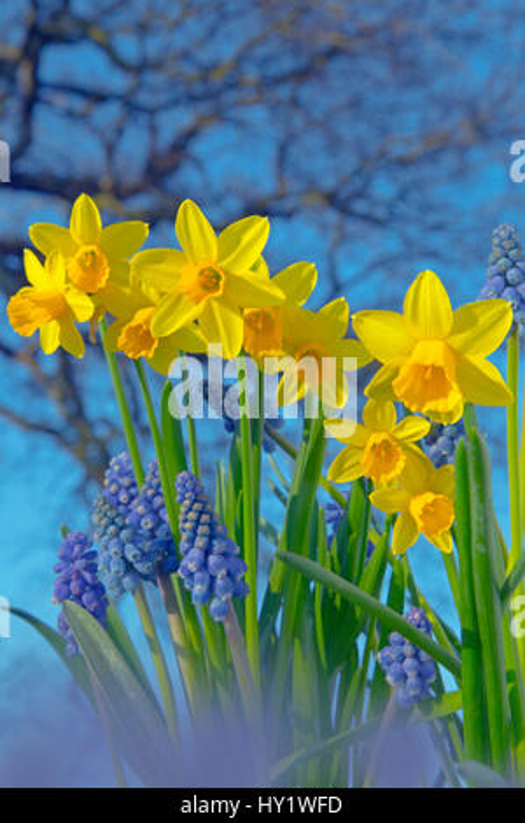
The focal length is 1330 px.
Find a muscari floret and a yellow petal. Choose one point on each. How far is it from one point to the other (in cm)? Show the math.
Muscari floret: at (207, 550), depth ≈ 48.0 cm
Yellow petal: at (427, 307), depth ≈ 47.8 cm
Offset across the image ≈ 11.8 cm
Depth offset = 48.0 − 47.8 = 0.2 cm
Distance = √(offset across the image² + depth offset²) = √(11.8² + 0.2²) = 11.8 cm
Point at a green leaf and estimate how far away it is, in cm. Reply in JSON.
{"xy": [373, 608], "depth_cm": 48.4}
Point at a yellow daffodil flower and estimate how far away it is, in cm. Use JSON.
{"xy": [436, 351], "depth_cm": 47.5}
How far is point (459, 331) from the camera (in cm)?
48.3
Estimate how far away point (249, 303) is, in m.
0.476
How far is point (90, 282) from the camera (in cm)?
50.7
